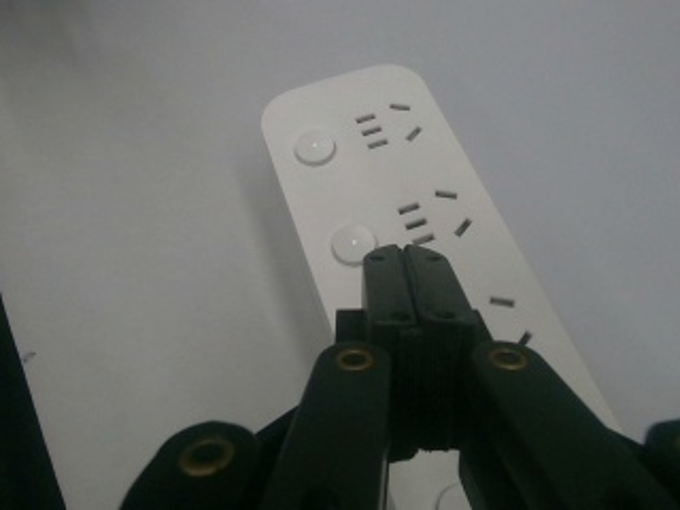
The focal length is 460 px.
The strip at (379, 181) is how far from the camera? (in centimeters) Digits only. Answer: 16.4
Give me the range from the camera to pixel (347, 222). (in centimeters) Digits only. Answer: 15.9
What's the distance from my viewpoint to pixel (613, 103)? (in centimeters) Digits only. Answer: 21.4
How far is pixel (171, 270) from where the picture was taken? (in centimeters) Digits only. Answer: 18.8
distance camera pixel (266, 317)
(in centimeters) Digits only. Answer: 17.9
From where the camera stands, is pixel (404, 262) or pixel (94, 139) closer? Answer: pixel (404, 262)
